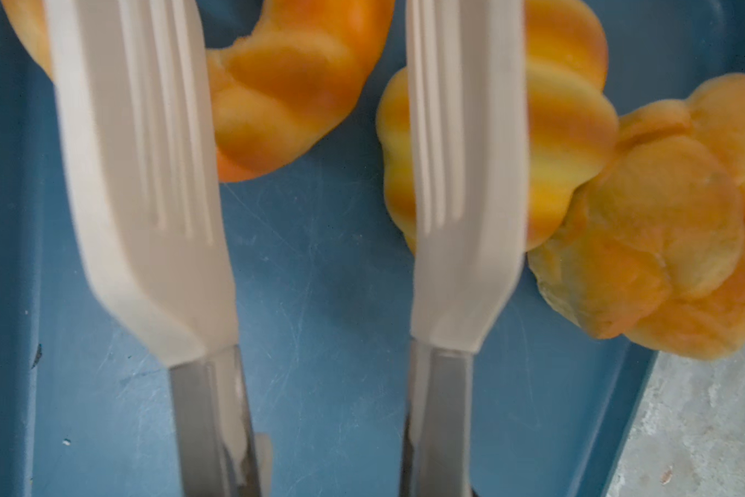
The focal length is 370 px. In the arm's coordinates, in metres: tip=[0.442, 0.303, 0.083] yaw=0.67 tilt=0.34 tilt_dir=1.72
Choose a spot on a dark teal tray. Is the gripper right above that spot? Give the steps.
Dark teal tray: pixel (77, 427)
Where the gripper would land: (294, 361)
Offset right in the image ~ -0.083 m
Offset up in the image ~ -0.019 m
Image right, in the arm's axes = (cos(yaw), sin(yaw)) = (cos(0.67), sin(0.67)) = (0.784, 0.621)
Image up, in the arm's axes = (-sin(yaw), cos(yaw)) = (-0.621, 0.784)
Move = offset right * image right + offset up * image up = -0.083 * (0.784, 0.621) + (-0.019) * (-0.621, 0.784) = (-0.053, -0.066) m
Target = tip + move = (0.442, 0.303) + (-0.053, -0.066) = (0.389, 0.237) m
Length of the move = sqrt((-0.053)**2 + (-0.066)**2) = 0.085 m
Lined up (within 0.02 m)? 0.085 >= 0.02, so no
